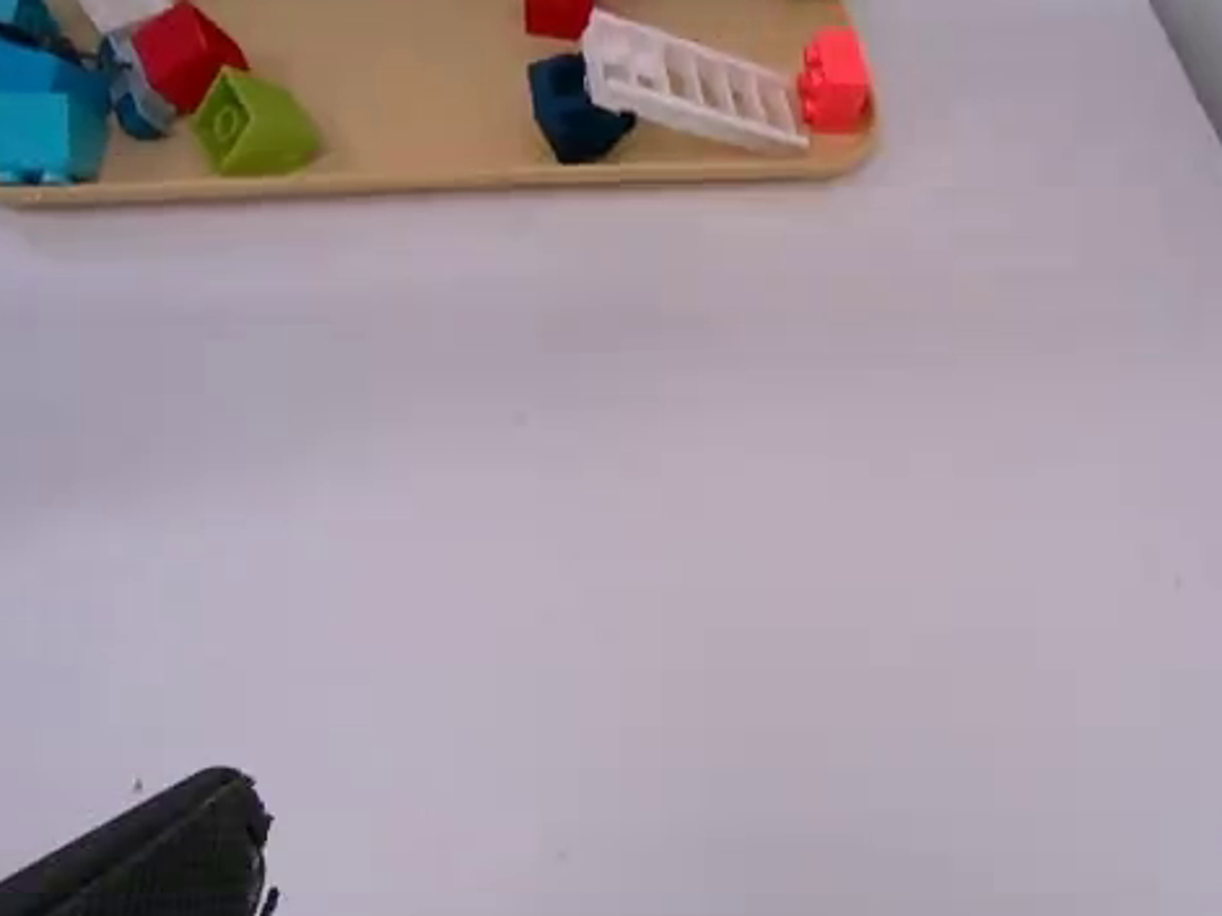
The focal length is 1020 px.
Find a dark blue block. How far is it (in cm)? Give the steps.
Position in the image: (579, 131)
Edges: (531, 65), (609, 151)
Span in the image = √((609 − 531)² + (151 − 65)²) = 116 px
Real span ≈ 4.6 cm
Distance = focal length × real span ÷ span in the image = 1020 × 4.6 ÷ 116 = 40.4 cm
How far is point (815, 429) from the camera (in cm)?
38.9
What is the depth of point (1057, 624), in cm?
36.3
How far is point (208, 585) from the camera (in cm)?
33.3
